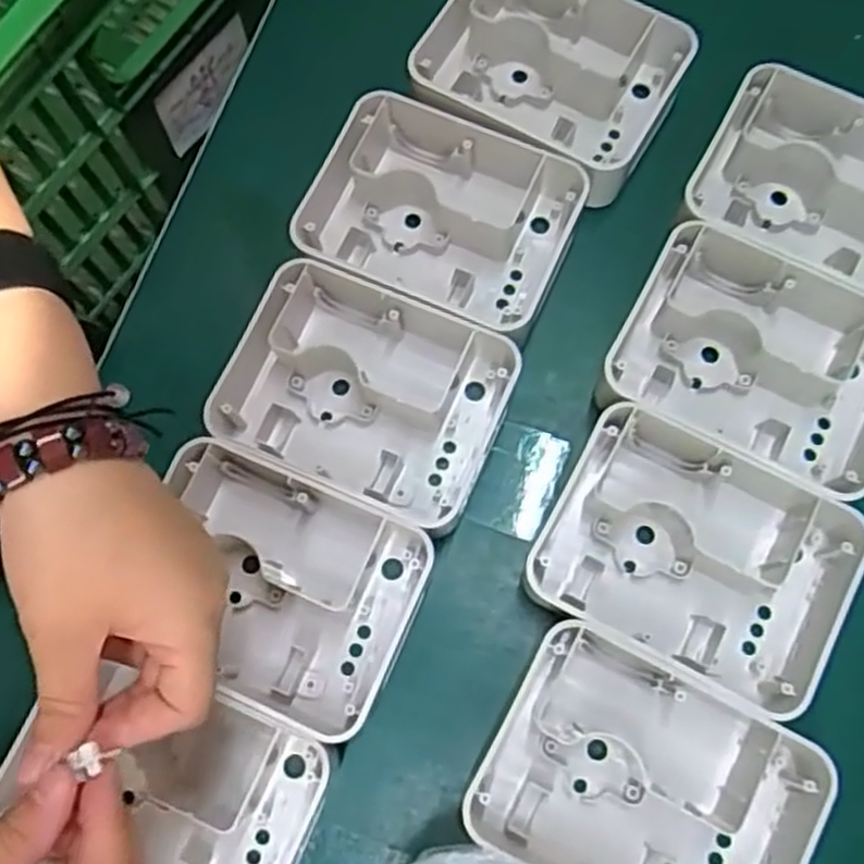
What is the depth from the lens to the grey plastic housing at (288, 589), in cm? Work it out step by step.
Edge pixels: (165, 473), (425, 586)
Physical size across the line of sight ≈ 13.0 cm
Size in the image = √((425 − 165)² + (586 − 473)²) = 283 px
Focal length ≈ 830 px
Distance = focal length × physical size ÷ size in the image = 830 × 13.0 ÷ 283 = 38.1 cm
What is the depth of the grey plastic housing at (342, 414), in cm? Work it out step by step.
Edge pixels: (241, 337), (489, 449)
Physical size across the line of sight ≈ 13.3 cm
Size in the image = √((489 − 241)² + (449 − 337)²) = 272 px
Distance = focal length × physical size ÷ size in the image = 830 × 13.3 ÷ 272 = 40.6 cm
